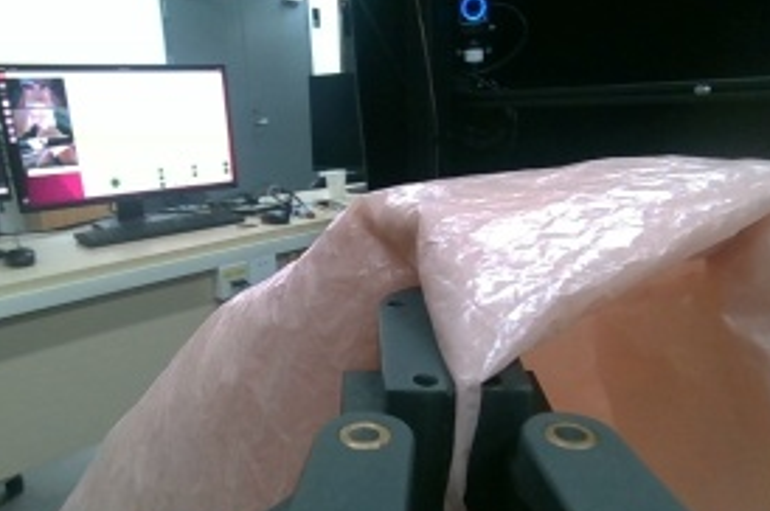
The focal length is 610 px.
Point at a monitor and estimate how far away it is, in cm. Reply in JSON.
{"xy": [116, 127], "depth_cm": 160.3}
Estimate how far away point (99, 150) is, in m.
1.59
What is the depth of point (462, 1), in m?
1.43
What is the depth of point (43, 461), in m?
1.32
